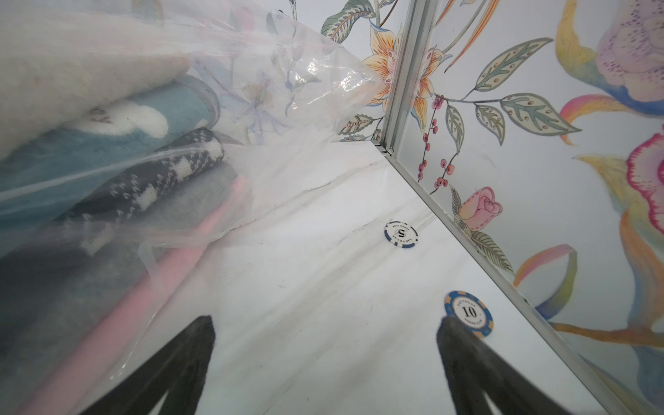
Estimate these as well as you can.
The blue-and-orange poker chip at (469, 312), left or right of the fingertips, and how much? 5.1 inches right
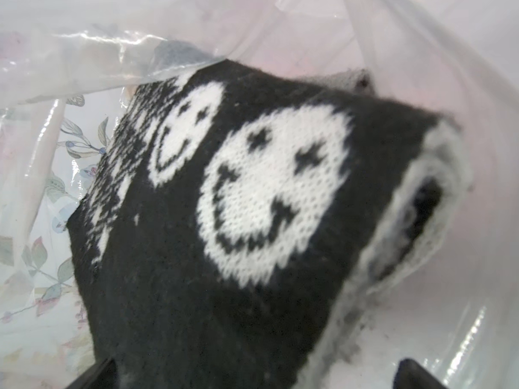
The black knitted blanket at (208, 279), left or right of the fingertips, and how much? 0.7 inches left
